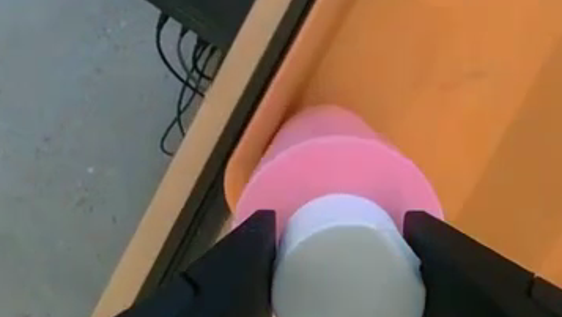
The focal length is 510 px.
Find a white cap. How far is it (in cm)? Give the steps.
Position in the image: (347, 283)
Edge pixels: (275, 265), (423, 295)
Size in pixels = √((423 − 275)² + (295 − 265)²) = 151 px
Physical size ≈ 2.6 cm
Distance from the camera = focal length × physical size ÷ size in pixels = 510 × 2.6 ÷ 151 = 8.8 cm
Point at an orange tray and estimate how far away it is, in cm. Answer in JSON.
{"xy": [543, 30], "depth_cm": 24.0}
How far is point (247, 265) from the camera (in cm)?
7.7
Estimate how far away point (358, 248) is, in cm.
8.6
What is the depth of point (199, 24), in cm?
59.2
